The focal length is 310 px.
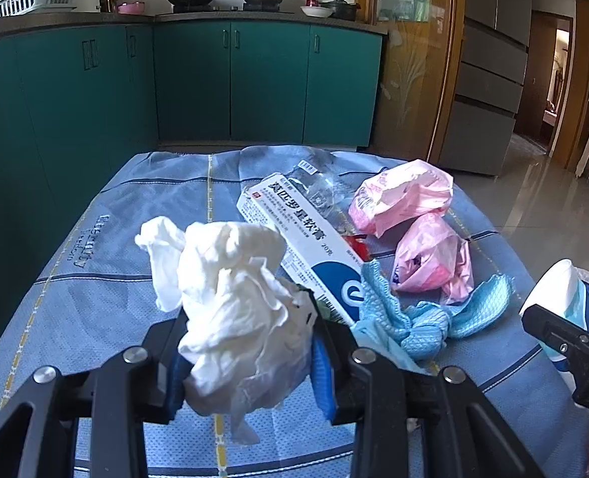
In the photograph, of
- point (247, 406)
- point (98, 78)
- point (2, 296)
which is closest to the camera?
point (247, 406)

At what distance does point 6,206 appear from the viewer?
0.440m

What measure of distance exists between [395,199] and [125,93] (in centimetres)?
126.3

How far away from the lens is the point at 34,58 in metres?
0.439

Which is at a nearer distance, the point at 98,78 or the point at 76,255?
the point at 76,255

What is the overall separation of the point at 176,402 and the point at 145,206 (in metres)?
0.309

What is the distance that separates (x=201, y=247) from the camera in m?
0.091

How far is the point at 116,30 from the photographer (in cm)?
84.3

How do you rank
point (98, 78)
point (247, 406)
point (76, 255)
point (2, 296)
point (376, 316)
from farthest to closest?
point (98, 78)
point (2, 296)
point (76, 255)
point (376, 316)
point (247, 406)

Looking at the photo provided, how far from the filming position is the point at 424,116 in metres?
1.219

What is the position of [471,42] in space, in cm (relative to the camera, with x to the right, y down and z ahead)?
(108.5, -109.3, 130.1)

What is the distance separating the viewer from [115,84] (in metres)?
0.945

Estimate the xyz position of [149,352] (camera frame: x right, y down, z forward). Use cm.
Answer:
(-3.9, 3.2, 7.5)

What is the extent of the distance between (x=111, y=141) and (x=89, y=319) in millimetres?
1035

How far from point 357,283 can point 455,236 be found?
100mm

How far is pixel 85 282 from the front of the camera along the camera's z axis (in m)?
0.224

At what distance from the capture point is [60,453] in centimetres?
4.2

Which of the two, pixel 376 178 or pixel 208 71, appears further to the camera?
pixel 208 71

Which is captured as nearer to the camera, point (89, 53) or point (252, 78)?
point (89, 53)

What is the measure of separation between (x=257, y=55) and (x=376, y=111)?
77.7 cm

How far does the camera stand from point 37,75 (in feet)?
1.549

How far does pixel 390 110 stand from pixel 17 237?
1.726 metres

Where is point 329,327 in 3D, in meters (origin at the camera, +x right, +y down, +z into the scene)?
(0.012, 0.029, 0.100)
